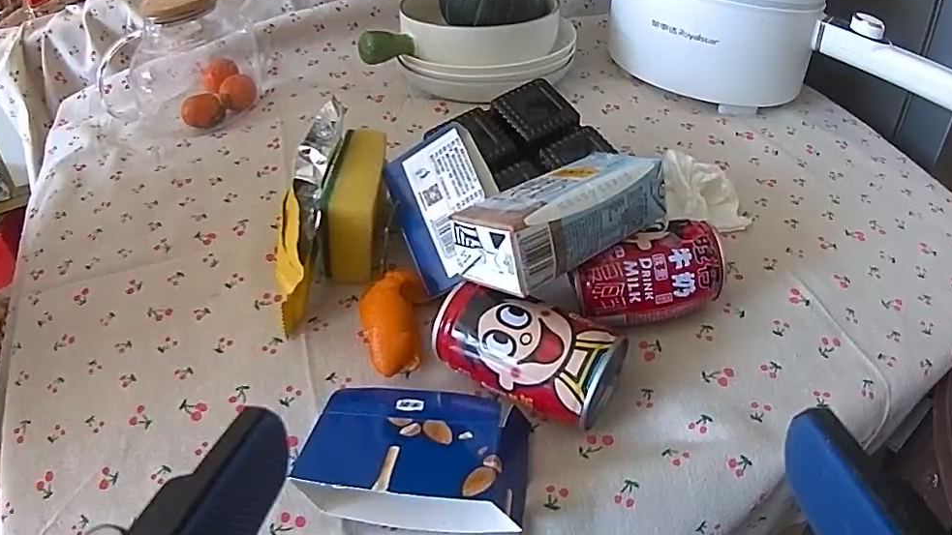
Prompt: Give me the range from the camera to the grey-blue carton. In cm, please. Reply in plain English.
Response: Roughly 27.4 centimeters.

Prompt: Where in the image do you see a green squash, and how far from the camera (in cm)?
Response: 489,9, 49.4 centimeters

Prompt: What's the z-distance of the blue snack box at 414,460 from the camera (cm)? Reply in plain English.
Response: Roughly 24.0 centimeters from the viewpoint.

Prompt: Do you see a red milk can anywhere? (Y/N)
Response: Y

